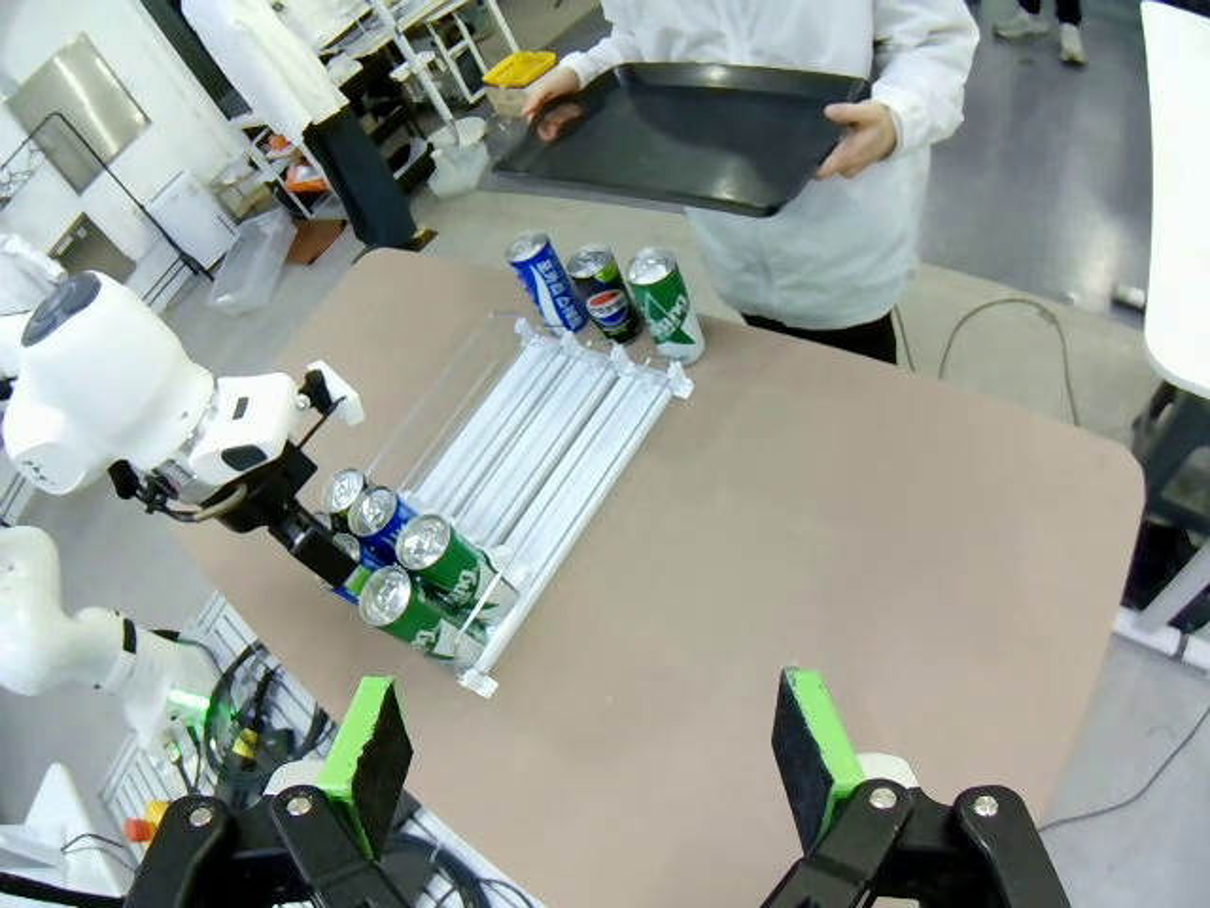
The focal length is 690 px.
[request] From this photo, how wide is the green can at (430, 547)?
a. 1.9 inches
b. 0.9 inches
c. 1.3 inches
[reply] a. 1.9 inches
[request] Give the depth of the green can at (430, 547) relative to the camera.
a. 21.4 inches
b. 38.3 inches
c. 11.9 inches
[reply] a. 21.4 inches
[request] Give the depth of the white can rack relative to the camera.
a. 10.2 inches
b. 14.6 inches
c. 30.1 inches
d. 21.0 inches
[reply] c. 30.1 inches
